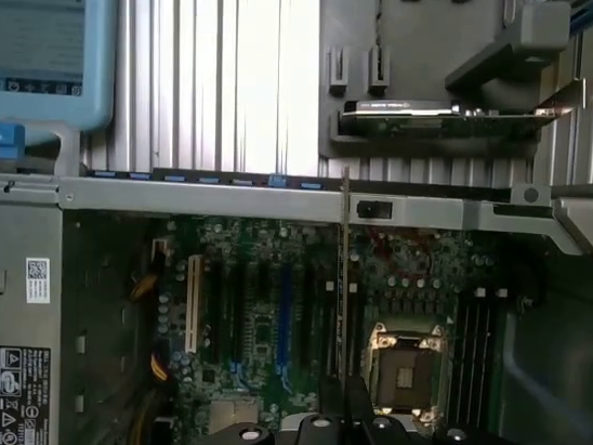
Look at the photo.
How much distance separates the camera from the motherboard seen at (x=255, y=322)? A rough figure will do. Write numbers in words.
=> thirty-nine centimetres
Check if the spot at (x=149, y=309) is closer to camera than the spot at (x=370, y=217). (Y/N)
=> N
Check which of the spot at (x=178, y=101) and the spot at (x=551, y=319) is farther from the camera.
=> the spot at (x=178, y=101)
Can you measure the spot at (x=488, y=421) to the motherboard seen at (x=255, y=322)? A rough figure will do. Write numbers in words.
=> twenty-four centimetres
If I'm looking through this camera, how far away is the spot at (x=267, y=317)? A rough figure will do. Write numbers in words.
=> thirty-nine centimetres
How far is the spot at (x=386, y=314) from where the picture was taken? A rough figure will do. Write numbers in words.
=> thirty-nine centimetres
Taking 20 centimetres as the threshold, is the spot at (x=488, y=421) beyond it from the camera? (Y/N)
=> Y
